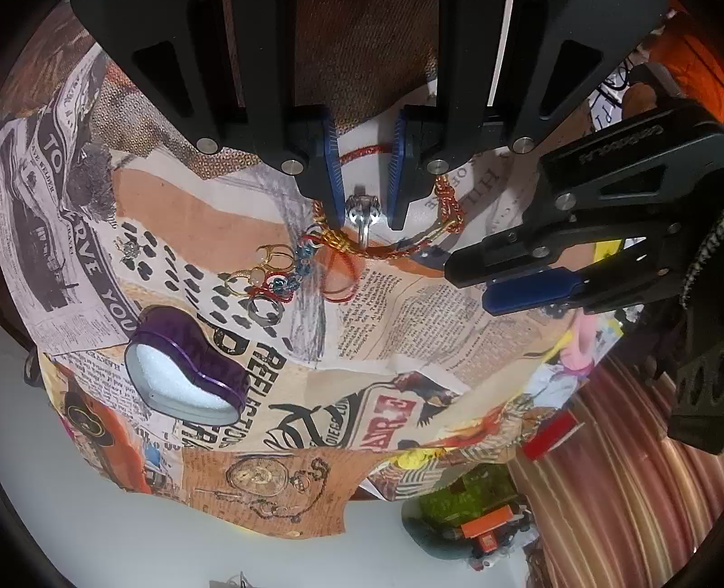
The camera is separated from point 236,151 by 0.091 meters.
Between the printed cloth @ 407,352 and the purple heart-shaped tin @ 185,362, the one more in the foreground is the purple heart-shaped tin.
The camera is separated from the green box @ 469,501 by 1.106 meters.
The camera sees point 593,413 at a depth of 1.119 meters.
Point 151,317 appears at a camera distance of 0.144 meters.
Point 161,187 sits 0.097 meters from the camera.
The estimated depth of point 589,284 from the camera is 0.114 meters.
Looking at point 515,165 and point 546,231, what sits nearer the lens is point 546,231.
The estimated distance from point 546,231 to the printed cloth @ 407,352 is 0.150 meters.
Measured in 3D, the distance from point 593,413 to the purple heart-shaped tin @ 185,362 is 1.839 meters.
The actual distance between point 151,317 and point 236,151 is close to 0.131 meters.
